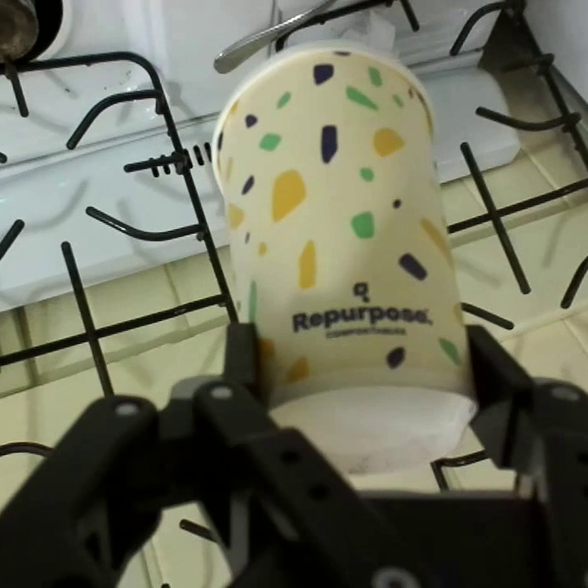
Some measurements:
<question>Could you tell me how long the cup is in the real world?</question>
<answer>130 mm</answer>
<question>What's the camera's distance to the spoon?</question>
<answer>520 mm</answer>
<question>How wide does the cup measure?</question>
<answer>59 mm</answer>
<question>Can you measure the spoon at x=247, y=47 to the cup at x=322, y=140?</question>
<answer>391 mm</answer>
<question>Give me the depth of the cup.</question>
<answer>170 mm</answer>
